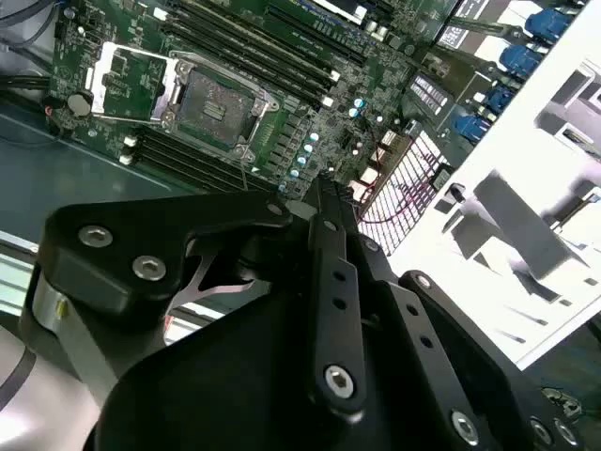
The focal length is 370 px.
Tell me which of the spot at (x=439, y=423) and the spot at (x=139, y=44) sits nearer to the lens. Reply in plain English.
The spot at (x=439, y=423) and the spot at (x=139, y=44) differ in depth, and the closer of them is the spot at (x=439, y=423).

Checking: how far is the spot at (x=285, y=147) from my camera right now? Reply in plain English.
The estimated depth of the spot at (x=285, y=147) from the camera is 350 mm.

The spot at (x=388, y=171) is less than 200 mm from camera, true? Yes or no?
No.

From where this photo was taken, how far away is the spot at (x=573, y=82)? Reply in plain English.
The depth of the spot at (x=573, y=82) is 300 mm.

Which of the spot at (x=379, y=68) or the spot at (x=252, y=363) is the shorter distance from the camera? Reply in plain English.
Between the spot at (x=379, y=68) and the spot at (x=252, y=363), the lens is nearest to the spot at (x=252, y=363).

Not the pixel distance, the real one: how far is the spot at (x=439, y=423) from the spot at (x=388, y=171)? Reply in plain English.
From the spot at (x=439, y=423) to the spot at (x=388, y=171) it is 289 mm.

Please determine how far apart the spot at (x=139, y=44) and the spot at (x=573, y=82) are. Reply in plain English.
From the spot at (x=139, y=44) to the spot at (x=573, y=82) it is 361 mm.

